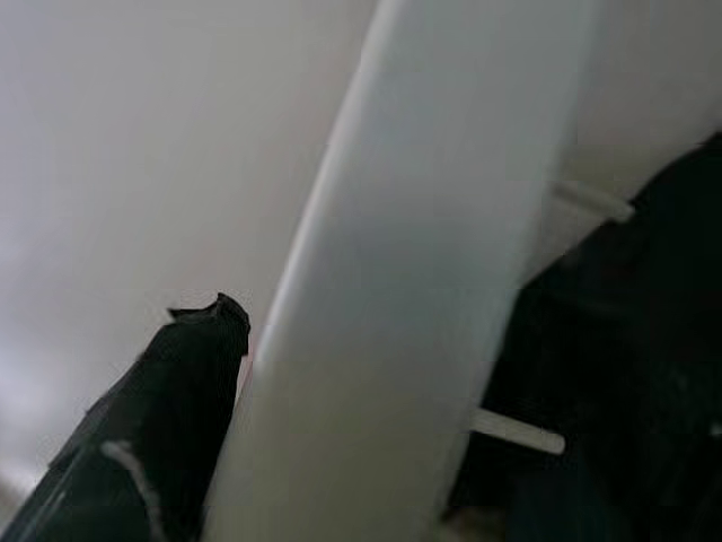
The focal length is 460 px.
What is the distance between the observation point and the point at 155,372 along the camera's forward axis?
65mm

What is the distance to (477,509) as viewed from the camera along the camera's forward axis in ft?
2.484

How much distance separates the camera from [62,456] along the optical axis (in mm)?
62

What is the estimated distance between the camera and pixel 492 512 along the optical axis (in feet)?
2.463

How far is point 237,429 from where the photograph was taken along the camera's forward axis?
0.213ft
